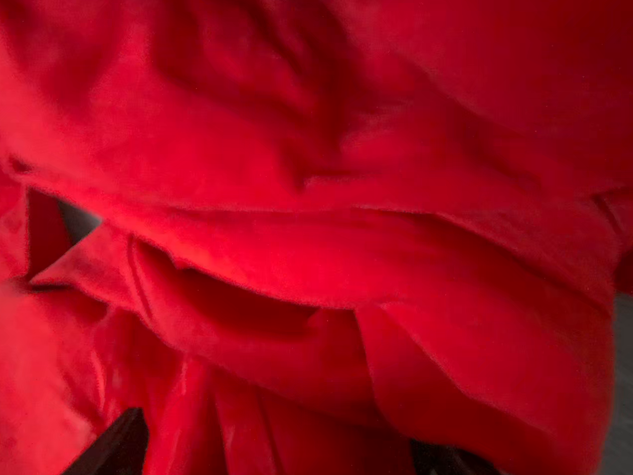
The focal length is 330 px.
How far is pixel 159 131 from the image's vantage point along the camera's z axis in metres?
0.07

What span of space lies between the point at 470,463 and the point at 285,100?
0.09 meters

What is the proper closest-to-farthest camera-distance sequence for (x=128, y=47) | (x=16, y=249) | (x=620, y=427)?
(x=128, y=47) → (x=620, y=427) → (x=16, y=249)

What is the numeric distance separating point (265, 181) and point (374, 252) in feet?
0.10

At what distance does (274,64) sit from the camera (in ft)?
0.23

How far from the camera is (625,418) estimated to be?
0.11m

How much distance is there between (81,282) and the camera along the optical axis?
0.400 ft

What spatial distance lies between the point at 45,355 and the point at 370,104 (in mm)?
149

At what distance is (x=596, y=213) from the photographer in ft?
0.27

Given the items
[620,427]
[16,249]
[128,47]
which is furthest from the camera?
[16,249]

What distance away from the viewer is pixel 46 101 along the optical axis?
2.50 inches

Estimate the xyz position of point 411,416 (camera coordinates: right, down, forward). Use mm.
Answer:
(22, 40, 83)

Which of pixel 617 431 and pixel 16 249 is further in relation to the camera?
pixel 16 249

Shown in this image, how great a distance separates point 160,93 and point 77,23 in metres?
0.02

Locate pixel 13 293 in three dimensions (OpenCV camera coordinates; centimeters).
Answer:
(-13.3, 2.3, 13.5)

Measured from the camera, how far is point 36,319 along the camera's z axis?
129 mm

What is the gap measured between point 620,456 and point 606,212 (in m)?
0.08

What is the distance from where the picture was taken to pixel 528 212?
0.08 m

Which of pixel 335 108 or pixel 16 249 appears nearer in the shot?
pixel 335 108

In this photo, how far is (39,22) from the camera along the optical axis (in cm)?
6.4

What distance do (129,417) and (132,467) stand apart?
1.0 centimetres

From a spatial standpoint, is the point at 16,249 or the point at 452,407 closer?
the point at 452,407

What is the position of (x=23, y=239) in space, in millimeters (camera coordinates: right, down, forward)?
(-151, 1, 157)
